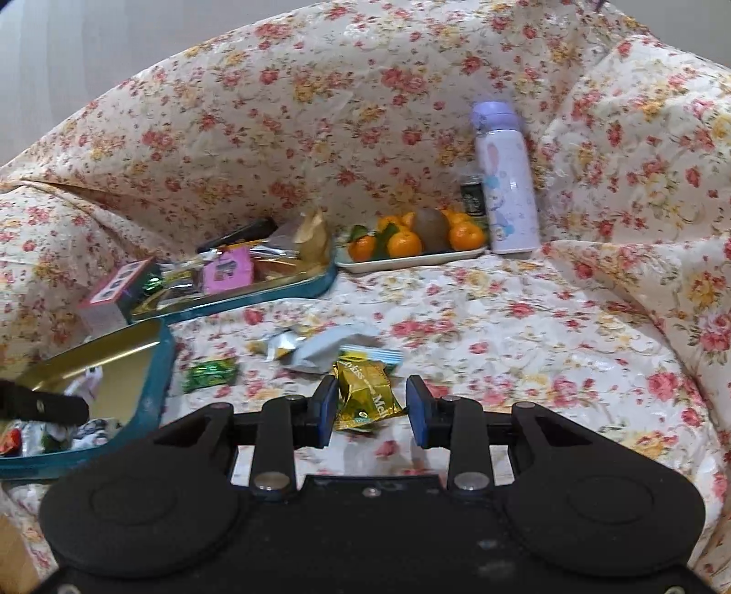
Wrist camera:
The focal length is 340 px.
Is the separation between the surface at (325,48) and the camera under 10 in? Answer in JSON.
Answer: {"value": false}
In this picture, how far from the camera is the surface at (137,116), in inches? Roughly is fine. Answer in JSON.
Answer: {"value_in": 15}
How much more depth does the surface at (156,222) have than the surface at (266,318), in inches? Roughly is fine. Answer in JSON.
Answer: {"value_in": 6}
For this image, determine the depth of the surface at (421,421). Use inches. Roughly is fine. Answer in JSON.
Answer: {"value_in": 4}
